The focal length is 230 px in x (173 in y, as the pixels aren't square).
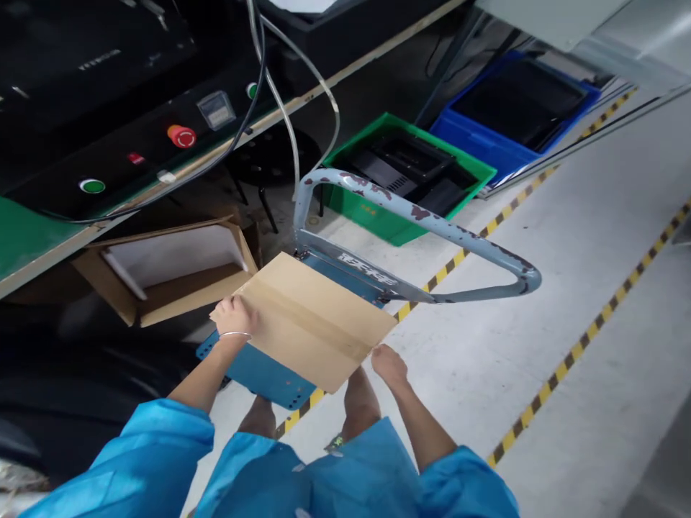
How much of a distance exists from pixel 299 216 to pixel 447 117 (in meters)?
1.031

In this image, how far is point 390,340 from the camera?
1107mm

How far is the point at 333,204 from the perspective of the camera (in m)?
1.153

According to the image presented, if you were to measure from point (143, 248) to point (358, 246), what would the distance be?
2.961 feet

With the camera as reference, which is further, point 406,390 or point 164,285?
point 164,285

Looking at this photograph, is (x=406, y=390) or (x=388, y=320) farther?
(x=388, y=320)

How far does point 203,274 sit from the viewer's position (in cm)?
91.2

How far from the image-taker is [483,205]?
1.342 m

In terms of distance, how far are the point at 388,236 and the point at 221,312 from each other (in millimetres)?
922

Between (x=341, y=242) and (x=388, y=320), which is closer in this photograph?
(x=388, y=320)

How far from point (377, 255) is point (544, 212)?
3.264ft

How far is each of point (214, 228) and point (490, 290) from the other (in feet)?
3.070

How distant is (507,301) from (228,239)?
4.720ft

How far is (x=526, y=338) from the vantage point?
1.294 metres

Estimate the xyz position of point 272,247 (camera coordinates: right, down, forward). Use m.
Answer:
(-0.363, -0.077, 1.108)

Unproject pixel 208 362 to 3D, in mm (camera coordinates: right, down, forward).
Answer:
(-215, 216, 337)

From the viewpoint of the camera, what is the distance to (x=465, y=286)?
4.058ft

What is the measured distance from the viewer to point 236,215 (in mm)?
903

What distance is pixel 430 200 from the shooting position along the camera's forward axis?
0.890 m

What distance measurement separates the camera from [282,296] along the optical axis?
53.9 cm

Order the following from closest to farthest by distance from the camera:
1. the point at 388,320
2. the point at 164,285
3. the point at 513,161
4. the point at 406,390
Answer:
the point at 406,390, the point at 388,320, the point at 164,285, the point at 513,161

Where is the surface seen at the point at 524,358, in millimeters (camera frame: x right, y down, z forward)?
(902, 668, 1267)

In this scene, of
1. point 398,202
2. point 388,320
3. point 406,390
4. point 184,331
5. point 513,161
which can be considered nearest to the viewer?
point 398,202
